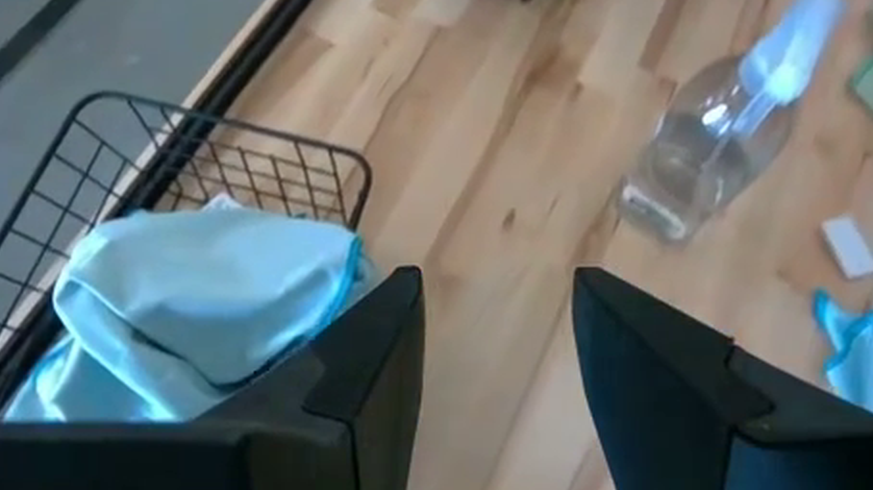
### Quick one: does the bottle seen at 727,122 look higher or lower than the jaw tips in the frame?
The bottle seen at 727,122 is higher in the frame.

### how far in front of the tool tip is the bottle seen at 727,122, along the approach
Close to 268 millimetres.

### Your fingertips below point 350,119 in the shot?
Yes.

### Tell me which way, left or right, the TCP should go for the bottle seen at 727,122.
The bottle seen at 727,122? right.

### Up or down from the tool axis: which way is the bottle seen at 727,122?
It's down in the gripper's frame.

